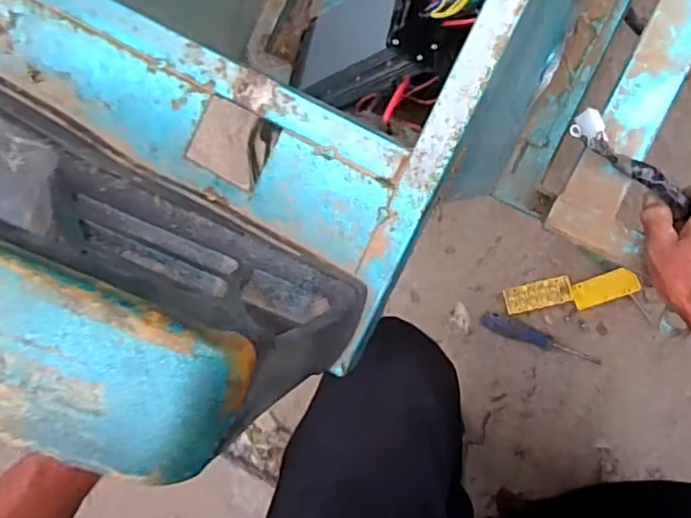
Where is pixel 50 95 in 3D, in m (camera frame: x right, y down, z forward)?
(-0.160, -0.093, 0.369)

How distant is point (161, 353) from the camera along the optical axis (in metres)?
0.186

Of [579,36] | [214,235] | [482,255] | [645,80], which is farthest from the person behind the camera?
[482,255]

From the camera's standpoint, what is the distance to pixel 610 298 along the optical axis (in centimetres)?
82.2

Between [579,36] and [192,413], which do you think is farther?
[579,36]

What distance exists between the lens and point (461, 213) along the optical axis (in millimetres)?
883

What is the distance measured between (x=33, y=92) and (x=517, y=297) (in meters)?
0.664

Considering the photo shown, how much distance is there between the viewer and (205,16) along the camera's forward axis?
1.910 feet

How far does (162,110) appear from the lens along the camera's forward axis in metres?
0.345

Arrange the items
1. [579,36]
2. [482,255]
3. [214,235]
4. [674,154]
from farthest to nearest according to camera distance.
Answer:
[482,255] → [674,154] → [579,36] → [214,235]

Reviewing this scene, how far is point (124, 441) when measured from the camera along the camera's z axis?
193mm

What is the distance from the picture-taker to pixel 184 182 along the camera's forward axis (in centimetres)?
34.4

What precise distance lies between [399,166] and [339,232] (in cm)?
4.5

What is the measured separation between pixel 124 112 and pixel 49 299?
0.200m

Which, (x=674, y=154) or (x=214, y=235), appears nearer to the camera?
(x=214, y=235)

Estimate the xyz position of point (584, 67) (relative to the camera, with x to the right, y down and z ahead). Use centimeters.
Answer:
(23.1, -18.5, 56.3)

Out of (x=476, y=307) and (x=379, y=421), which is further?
(x=476, y=307)

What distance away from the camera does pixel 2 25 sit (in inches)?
14.63

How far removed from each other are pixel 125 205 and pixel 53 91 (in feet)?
0.387

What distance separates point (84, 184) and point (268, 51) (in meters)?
0.409

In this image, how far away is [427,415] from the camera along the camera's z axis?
1.687 ft

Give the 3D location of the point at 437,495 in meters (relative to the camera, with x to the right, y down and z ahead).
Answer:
(0.078, 0.190, 0.519)

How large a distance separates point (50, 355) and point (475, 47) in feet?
0.708
